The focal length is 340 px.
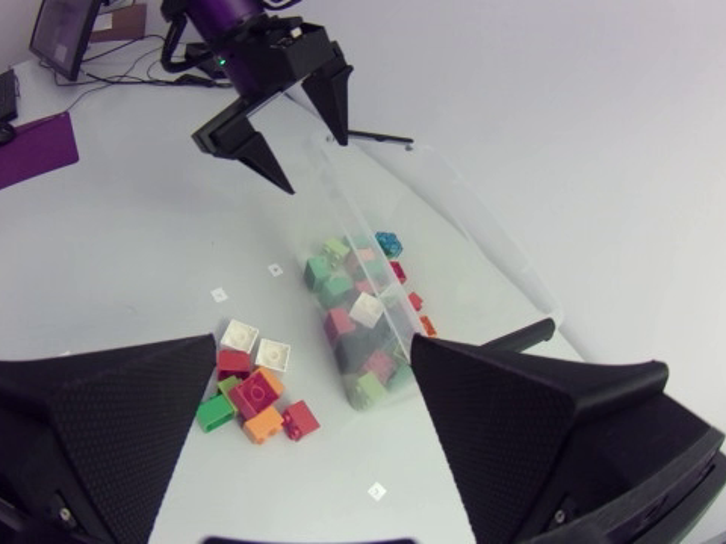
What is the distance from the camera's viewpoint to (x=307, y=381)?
35.4cm

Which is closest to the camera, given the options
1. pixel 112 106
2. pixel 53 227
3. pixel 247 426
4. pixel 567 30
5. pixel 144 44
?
pixel 247 426

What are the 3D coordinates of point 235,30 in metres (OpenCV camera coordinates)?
(-0.088, -0.177, 0.193)

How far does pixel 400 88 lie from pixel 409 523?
2.376ft

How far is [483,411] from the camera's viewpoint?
2.62 inches

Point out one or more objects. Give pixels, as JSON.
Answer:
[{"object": "container", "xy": [371, 312]}]

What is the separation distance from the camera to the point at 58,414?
0.109 feet

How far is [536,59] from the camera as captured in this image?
17.34 inches

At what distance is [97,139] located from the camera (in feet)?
1.546

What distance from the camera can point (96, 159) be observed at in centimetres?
44.0

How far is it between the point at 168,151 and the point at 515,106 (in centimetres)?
61.7

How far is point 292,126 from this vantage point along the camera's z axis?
72.2 cm

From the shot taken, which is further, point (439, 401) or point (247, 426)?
point (247, 426)

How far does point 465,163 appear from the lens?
2.014 ft

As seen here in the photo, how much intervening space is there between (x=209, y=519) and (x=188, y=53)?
1.158 meters

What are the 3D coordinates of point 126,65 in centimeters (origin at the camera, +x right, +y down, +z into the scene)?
(-70.2, -63.2, 72.2)

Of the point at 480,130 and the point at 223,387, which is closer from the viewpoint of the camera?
the point at 223,387

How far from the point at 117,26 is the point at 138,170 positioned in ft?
5.844
